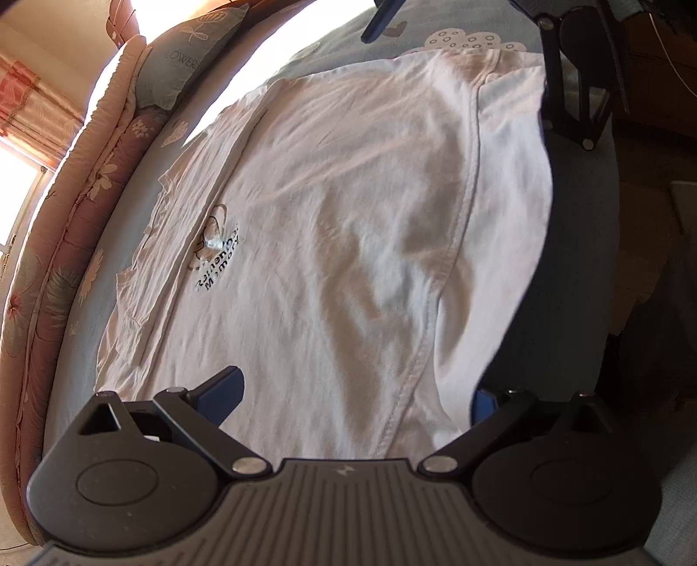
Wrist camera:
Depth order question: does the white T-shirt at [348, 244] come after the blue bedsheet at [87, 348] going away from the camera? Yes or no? No.
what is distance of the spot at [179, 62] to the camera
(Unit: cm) 62.6 centimeters.
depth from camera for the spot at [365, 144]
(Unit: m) 0.234 meters.
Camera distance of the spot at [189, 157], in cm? 44.3 centimeters.
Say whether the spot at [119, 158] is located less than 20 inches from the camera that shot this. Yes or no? No.
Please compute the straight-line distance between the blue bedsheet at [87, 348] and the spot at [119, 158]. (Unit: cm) 56.3 centimeters.
